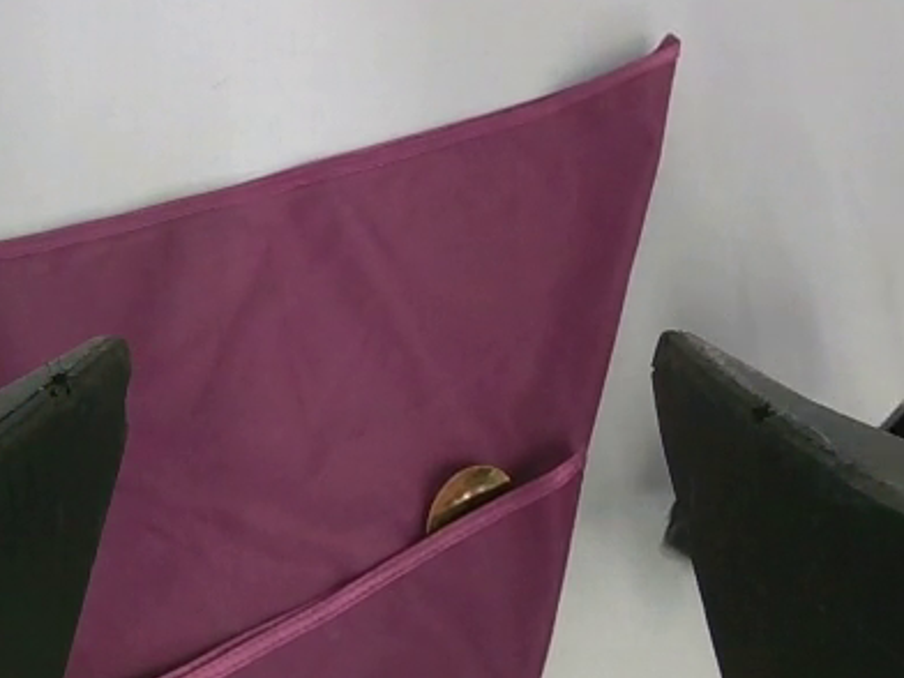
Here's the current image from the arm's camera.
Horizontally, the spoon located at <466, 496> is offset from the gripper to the right.
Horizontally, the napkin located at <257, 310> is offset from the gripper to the left.
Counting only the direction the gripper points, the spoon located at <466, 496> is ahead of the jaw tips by 3.3 inches.
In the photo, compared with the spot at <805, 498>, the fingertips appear higher.
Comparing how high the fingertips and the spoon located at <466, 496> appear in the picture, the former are higher.
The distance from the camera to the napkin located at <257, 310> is 14.8 inches.
